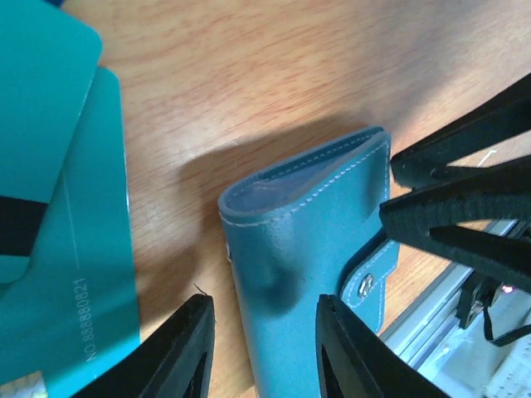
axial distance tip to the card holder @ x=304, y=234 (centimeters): 0.8
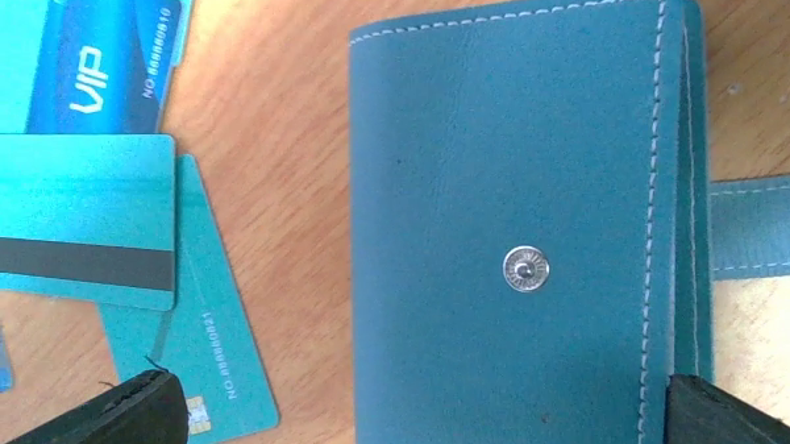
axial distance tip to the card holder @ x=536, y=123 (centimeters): 2.4
